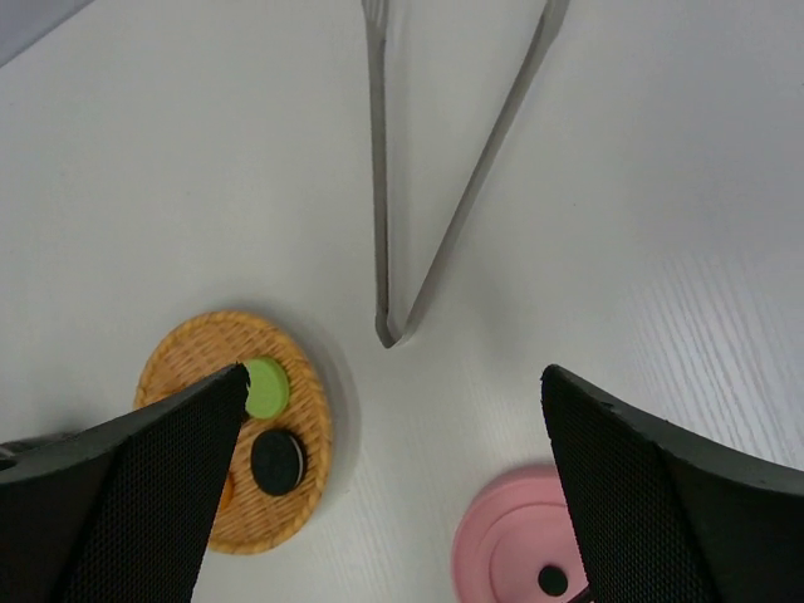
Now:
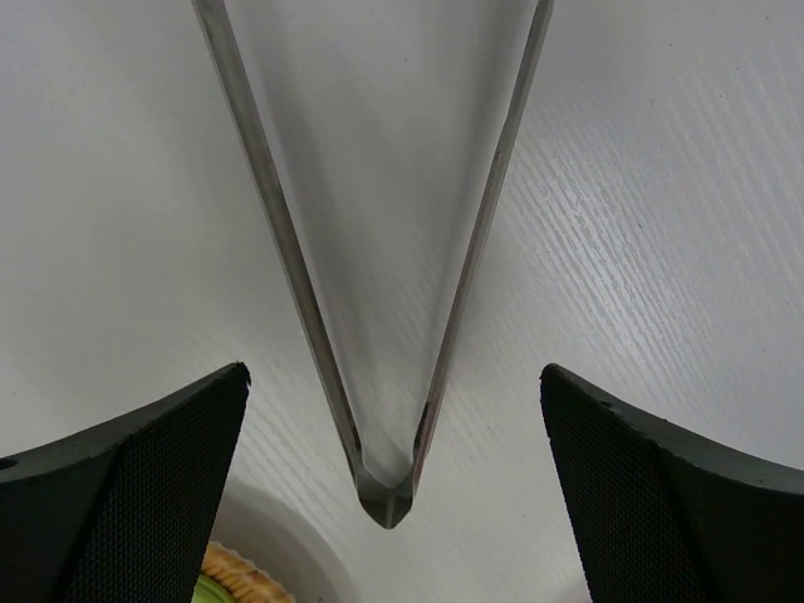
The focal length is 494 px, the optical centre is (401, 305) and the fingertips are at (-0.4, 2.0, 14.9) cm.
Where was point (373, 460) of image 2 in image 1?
[392, 319]
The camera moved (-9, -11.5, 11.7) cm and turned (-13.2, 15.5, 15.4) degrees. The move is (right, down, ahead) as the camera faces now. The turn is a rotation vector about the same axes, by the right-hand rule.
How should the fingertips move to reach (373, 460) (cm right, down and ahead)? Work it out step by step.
In image 1: (392, 319)
Lens distortion: small
Corrected for the turn = (392, 319) rotated by (13.2, -15.5, -15.4) degrees = (242, 224)
Shift in y = 224 − 460 = -236 px
Pixels from centre = 224 − 305 = -81 px
Depth = (focal length × move down − pixels from centre × move ahead) / shift = (494 × (-11.5) − (-81) × 11.7) / (-236) = (-5681 − (-947.7)) / (-236) = -4733.3 / (-236) = 20.1 cm
Right of the camera = (x − centre x) × depth / focal length = (373 − 401) × 20.1 / 494 = -1.1 cm
Down from the camera = (y − centre y) × depth / focal length = (460 − 305) × 20.1 / 494 = 6.3 cm
From the fingertips = (right, down, depth) − fingertips = (-1.1, 6.3, 20.1) − (-0.4, 2.0, 14.9) = (-0.7, 4.3, 5.2) cm
Between the fingers? no
